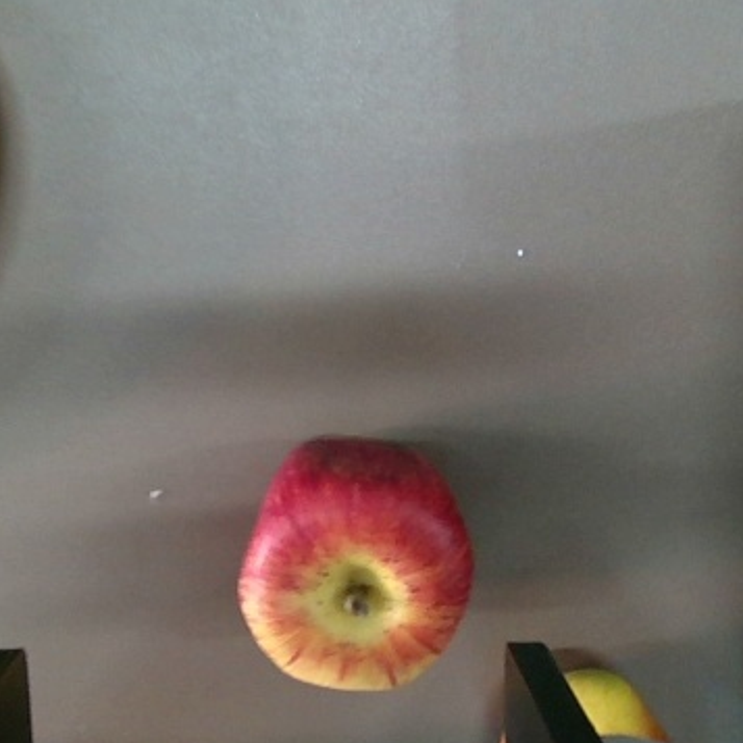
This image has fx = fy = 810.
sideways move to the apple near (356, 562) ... 0.02 meters right
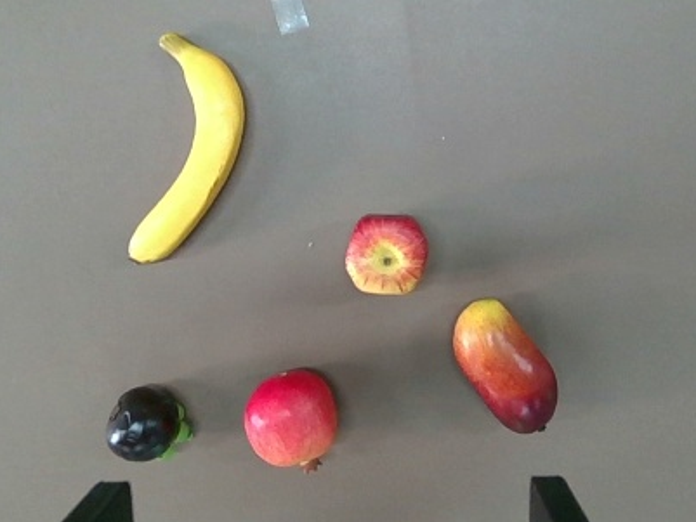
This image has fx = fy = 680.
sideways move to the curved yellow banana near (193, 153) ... 0.14 meters left
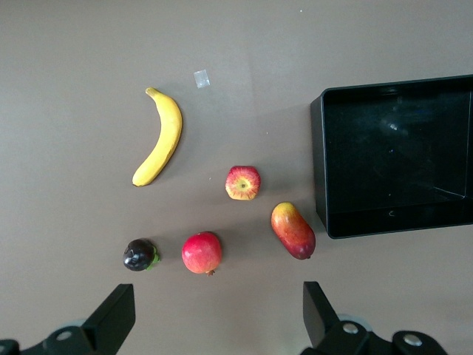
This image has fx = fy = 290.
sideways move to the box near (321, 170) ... 0.15 meters right
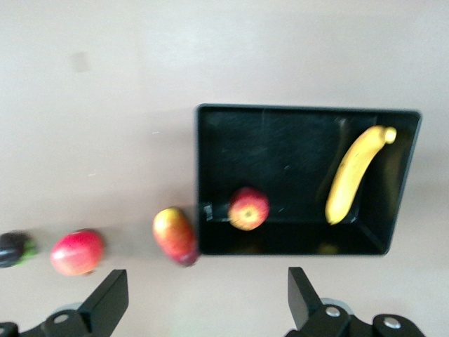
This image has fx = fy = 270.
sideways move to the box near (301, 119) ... 0.14 meters right
